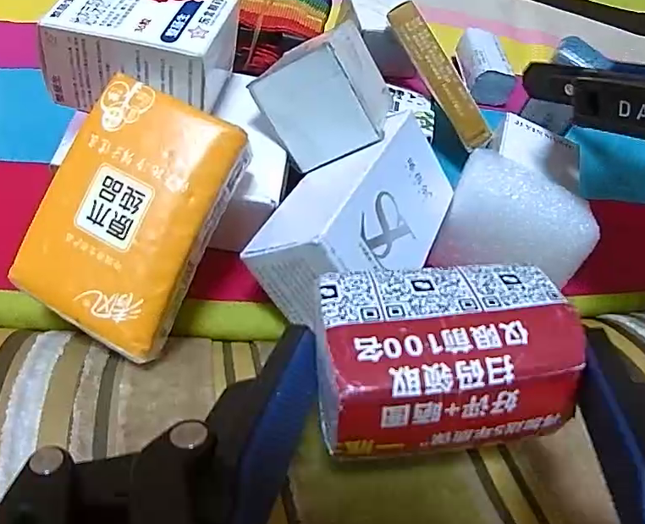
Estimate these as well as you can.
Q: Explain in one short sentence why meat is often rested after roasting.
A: Resting lets the juices settle back through the meat so that less is lost when it is cut.
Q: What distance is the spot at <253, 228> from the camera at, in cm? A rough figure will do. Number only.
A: 19
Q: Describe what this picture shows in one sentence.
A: A dark gripper is around a red box with QR codes and upside-down Chinese text, in front of an orange tissue pack, several white boxes and a white foam block on colourful striped cloth.
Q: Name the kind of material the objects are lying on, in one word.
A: Fabric
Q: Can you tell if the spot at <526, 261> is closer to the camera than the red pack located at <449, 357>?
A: no
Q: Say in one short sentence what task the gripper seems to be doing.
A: The gripper seems to be picking up a red and white box from a cluttered pile.
